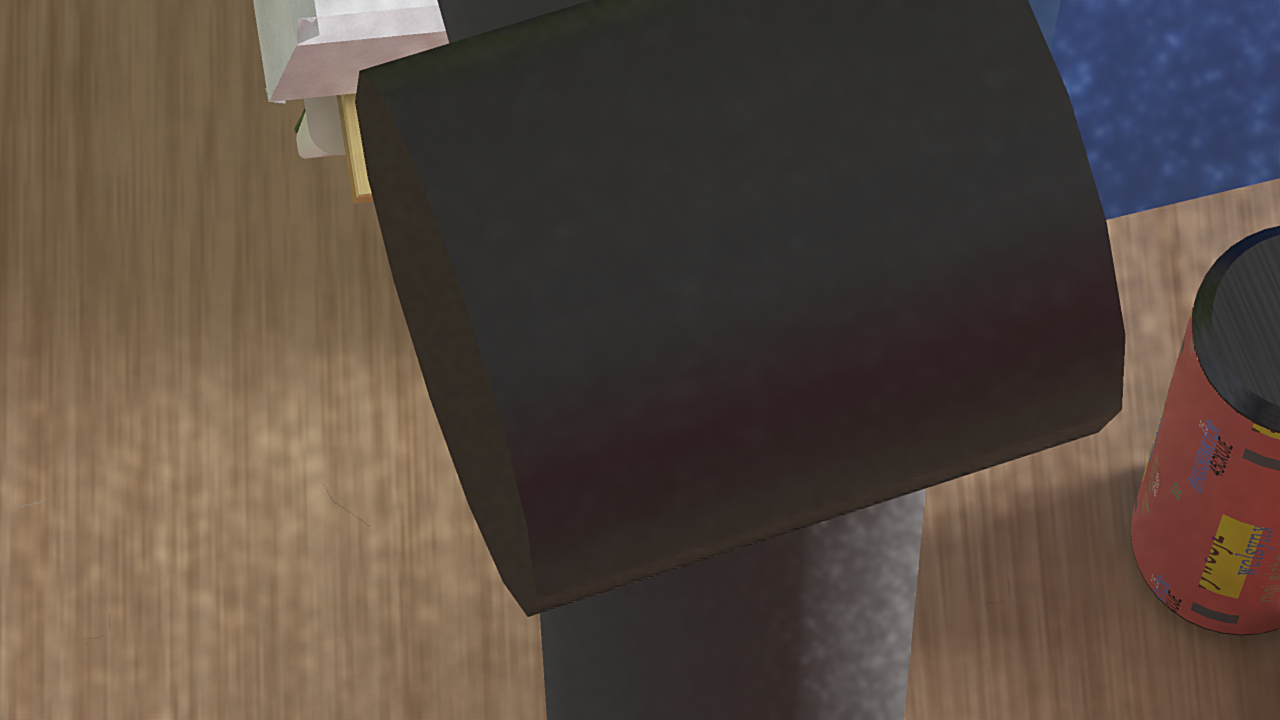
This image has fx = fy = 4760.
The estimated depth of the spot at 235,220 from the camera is 1228 mm.
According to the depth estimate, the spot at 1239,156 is 1218 mm from the camera.
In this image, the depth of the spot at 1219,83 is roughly 1174 mm.
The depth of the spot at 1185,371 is 1090 mm.
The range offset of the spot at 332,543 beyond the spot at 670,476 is 562 mm.
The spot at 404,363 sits 1212 mm from the camera.
